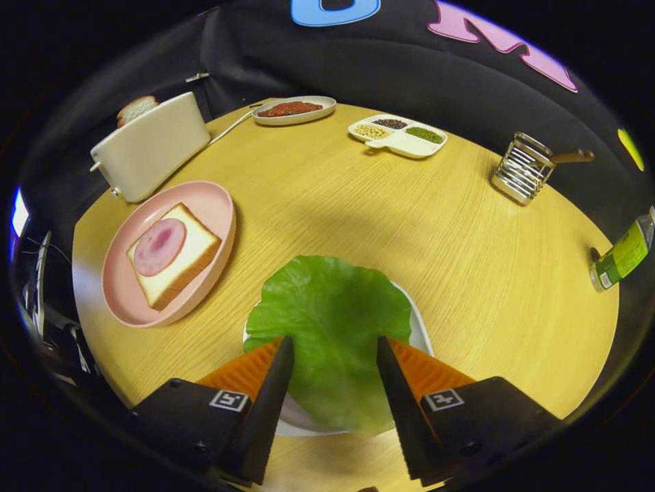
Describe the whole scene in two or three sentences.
A wooden table with a curved edge is set with food and kitchen items in front of a dark backdrop with colorful letter shapes. A toaster and a pink plate holding bread topped with a pink round slice are on the left, while dishes of food, a metal wire holder and a bottle are spread along the far and right sides. In the foreground, two gripper fingers are positioned around a large green leaf over a white dish.
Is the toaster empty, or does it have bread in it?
It has bread in it
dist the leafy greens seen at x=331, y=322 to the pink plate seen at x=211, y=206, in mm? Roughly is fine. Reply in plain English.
Just about 212 millimeters.
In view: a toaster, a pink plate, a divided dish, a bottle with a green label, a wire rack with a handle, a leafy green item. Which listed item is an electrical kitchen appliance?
Toaster
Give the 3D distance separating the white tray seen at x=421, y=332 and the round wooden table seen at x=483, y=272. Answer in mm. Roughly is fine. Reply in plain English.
Straight line: 99 millimeters.
